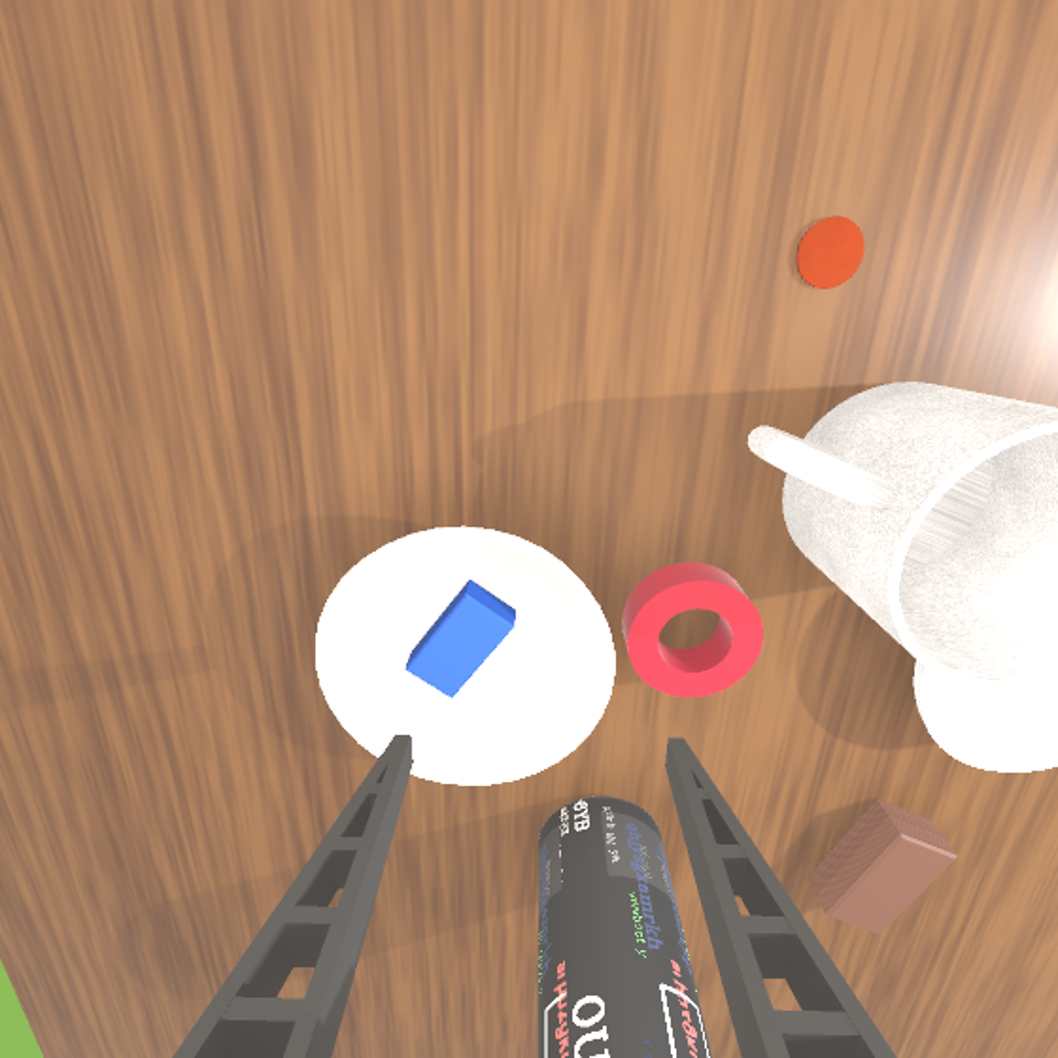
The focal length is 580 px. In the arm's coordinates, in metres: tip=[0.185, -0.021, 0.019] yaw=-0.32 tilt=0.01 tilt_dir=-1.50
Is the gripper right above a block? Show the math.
Block: pixel (461, 639)
Spot straight below the gripper: (539, 595)
Offset right in the picture ~ -0.033 m
Offset up in the picture ~ -0.013 m
Picture right, in the arm's axes = (cos(yaw), sin(yaw)) = (cos(-0.32), sin(-0.32)) = (0.949, -0.315)
Picture up, in the arm's axes = (-sin(yaw), cos(yaw)) = (0.315, 0.949)
Move = offset right * picture right + offset up * picture up = -0.033 * (0.949, -0.315) + (-0.013) * (0.315, 0.949) = (-0.035, -0.002) m
New position = tip + move = (0.185, -0.021) + (-0.035, -0.002) = (0.150, -0.023) m
Length of the move = sqrt((-0.035)**2 + (-0.002)**2) = 0.035 m
Lined up (within 0.02 m)? 0.035 >= 0.02, so no
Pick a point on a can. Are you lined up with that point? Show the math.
Can: pixel (611, 939)
Spot straight below the gripper: (539, 595)
Offset right in the picture ~ 0.030 m
Offset up in the picture ~ -0.118 m
Picture right, in the arm's axes = (cos(yaw), sin(yaw)) = (cos(-0.32), sin(-0.32)) = (0.949, -0.315)
Picture up, in the arm's axes = (-sin(yaw), cos(yaw)) = (0.315, 0.949)
Move = offset right * picture right + offset up * picture up = 0.030 * (0.949, -0.315) + (-0.118) * (0.315, 0.949) = (-0.009, -0.121) m
New position = tip + move = (0.185, -0.021) + (-0.009, -0.121) = (0.176, -0.142) m
Length of the move = sqrt((-0.009)**2 + (-0.121)**2) = 0.121 m
Lined up (within 0.02 m)? 0.121 >= 0.02, so no
